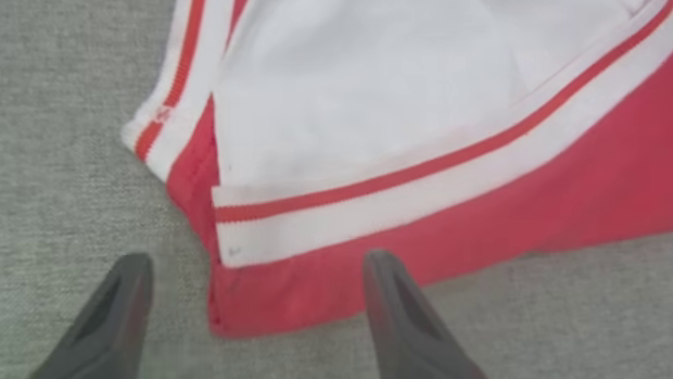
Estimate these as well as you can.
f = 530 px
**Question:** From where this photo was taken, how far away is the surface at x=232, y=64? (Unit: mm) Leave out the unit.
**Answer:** 135

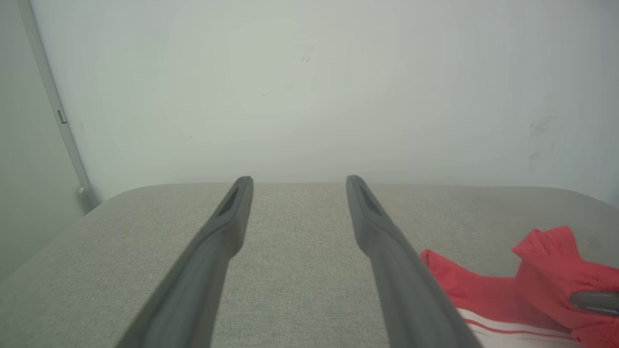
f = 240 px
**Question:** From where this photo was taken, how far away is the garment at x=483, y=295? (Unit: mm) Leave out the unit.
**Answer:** 245

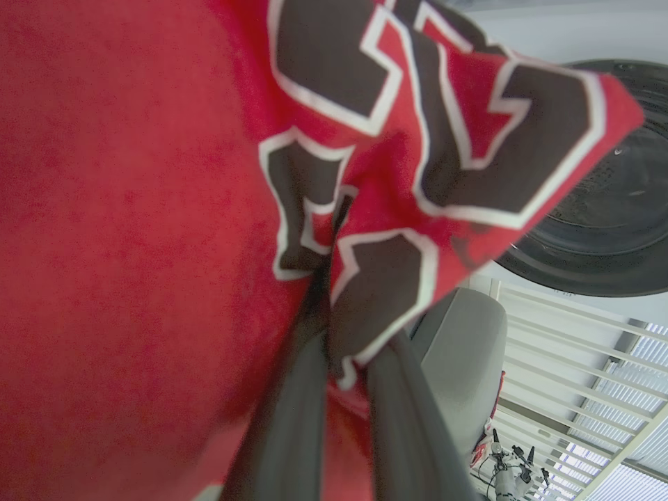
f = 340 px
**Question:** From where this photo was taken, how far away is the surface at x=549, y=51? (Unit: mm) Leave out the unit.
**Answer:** 480

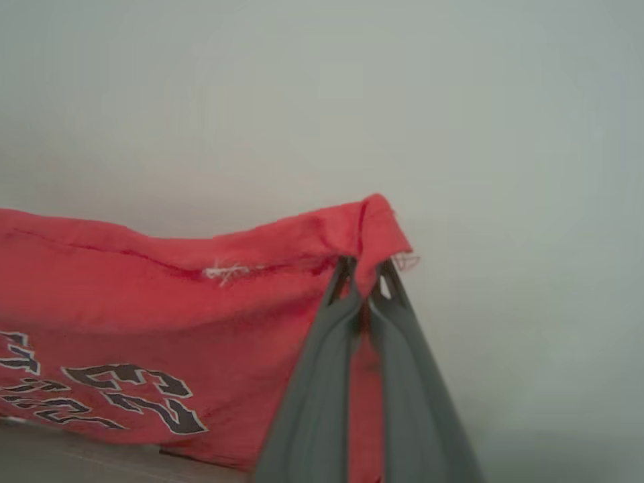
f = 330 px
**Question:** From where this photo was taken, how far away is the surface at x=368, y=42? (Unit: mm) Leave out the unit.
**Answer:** 198

